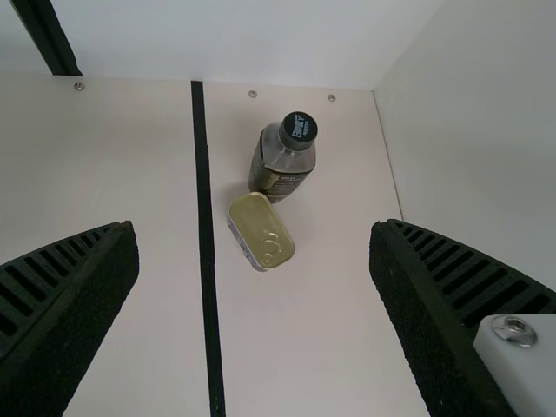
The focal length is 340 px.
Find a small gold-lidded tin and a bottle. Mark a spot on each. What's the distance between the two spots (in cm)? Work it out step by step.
Small gold-lidded tin: pixel (265, 242), depth ≈ 43.5 cm
Bottle: pixel (284, 158), depth ≈ 38.5 cm
Difference across the image ≈ 10.3 cm
Depth difference = 43.5 - 38.5 = 5.0 cm
Total distance = √(difference across the image² + depth difference²) = √(10.3² + 5.0²) = 11.4 cm
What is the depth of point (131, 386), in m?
0.390
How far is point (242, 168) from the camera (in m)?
0.513
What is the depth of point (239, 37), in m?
0.471
